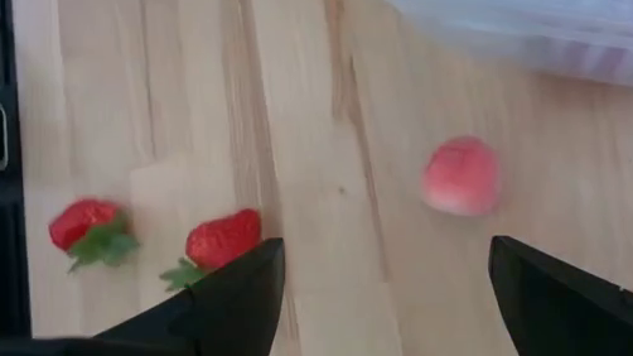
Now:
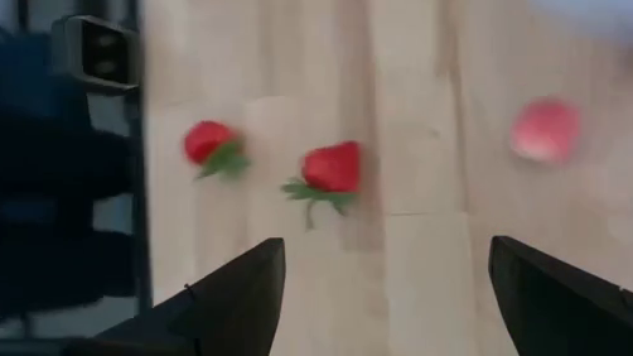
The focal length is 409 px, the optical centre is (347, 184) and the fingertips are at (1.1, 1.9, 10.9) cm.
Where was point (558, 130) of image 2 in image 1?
[478, 174]
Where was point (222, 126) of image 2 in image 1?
[102, 203]
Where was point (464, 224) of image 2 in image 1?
[385, 296]
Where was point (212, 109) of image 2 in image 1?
[95, 181]
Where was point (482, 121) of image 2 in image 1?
[393, 171]
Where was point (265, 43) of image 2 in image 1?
[149, 103]
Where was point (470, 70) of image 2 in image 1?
[374, 112]
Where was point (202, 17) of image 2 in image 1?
[80, 80]
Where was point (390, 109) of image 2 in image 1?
[288, 166]
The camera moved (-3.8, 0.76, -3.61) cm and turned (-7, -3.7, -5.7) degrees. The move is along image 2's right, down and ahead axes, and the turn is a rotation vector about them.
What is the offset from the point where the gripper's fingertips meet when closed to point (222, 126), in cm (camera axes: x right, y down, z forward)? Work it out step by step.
In image 1: (102, 203)
Lens distortion: small
Corrected for the turn = (102, 203) rotated by (7, 3.7, 5.7) degrees = (137, 131)
Parallax in x = 137 - 222 = -85 px
Pixels from centre = 137 - 347 = -210 px
Depth = (focal length * move right - pixels from centre * move ahead) / parallax = (409 * (-3.8) - (-210) * (-3.61)) / (-85) = (-1554.2 - 758.1) / (-85) = -2312.3 / (-85) = 27.2 cm
Right of the camera = (x - centre x) * depth / focal length = (222 - 347) * 27.2 / 409 = -8.3 cm
Down from the camera = (y - centre y) * depth / focal length = (126 - 184) * 27.2 / 409 = -3.9 cm
From the fingertips = (right, down, depth) - fingertips = (-8.3, -3.9, 27.2) - (1.1, 1.9, 10.9) = (-9.4, -5.8, 16.3) cm
Would the fingertips close on that exact spot? no
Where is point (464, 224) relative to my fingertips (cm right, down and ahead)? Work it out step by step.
In image 1: (385, 296)
Lens distortion: small
Corrected for the turn = (385, 296) rotated by (7, 3.7, 5.7) degrees = (402, 249)
Parallax in x = 402 - 464 = -62 px
Pixels from centre = 402 - 347 = 55 px
Depth = (focal length * move right - pixels from centre * move ahead) / parallax = (409 * (-3.8) - 55 * (-3.61)) / (-62) = (-1554.2 - (-198.55)) / (-62) = -1355.65 / (-62) = 21.9 cm
Right of the camera = (x - centre x) * depth / focal length = (464 - 347) * 21.9 / 409 = 6.3 cm
Down from the camera = (y - centre y) * depth / focal length = (224 - 184) * 21.9 / 409 = 2.1 cm
From the fingertips = (right, down, depth) - fingertips = (6.3, 2.1, 21.9) - (1.1, 1.9, 10.9) = (5.2, 0.2, 11.0) cm
Would the fingertips close on that exact spot? no
